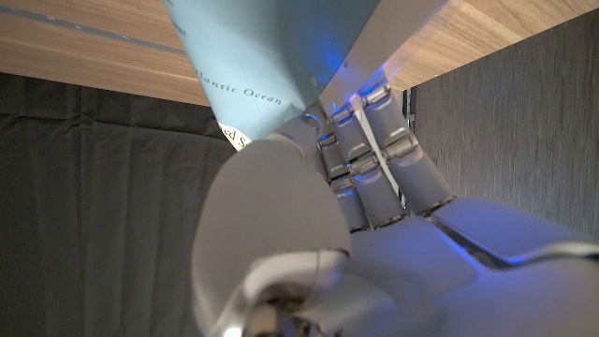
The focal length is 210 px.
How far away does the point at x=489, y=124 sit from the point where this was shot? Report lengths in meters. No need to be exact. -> 1.24 meters
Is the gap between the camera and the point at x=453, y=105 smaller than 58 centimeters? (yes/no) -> No
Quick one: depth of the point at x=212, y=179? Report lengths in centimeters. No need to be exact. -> 68 centimeters
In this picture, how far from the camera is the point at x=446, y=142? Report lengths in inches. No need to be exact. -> 57 inches
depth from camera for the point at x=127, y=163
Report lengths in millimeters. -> 600 millimeters
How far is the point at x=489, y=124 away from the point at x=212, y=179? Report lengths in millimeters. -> 1553 millimeters
